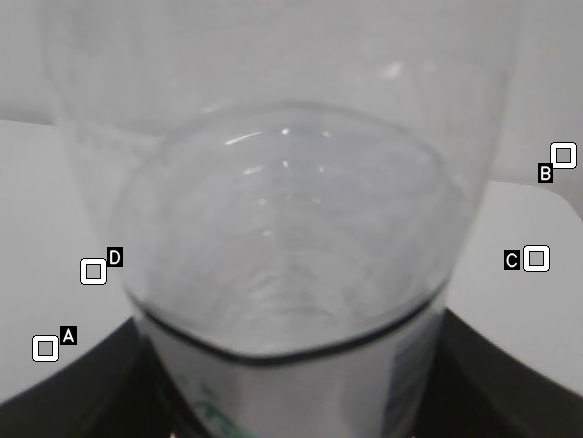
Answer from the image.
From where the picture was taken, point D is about 31.4 centimeters away.
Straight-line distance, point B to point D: 44.5 centimeters.
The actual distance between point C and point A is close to 35.9 centimeters.
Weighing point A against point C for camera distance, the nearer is point A.
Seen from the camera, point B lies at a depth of 45.4 centimeters.
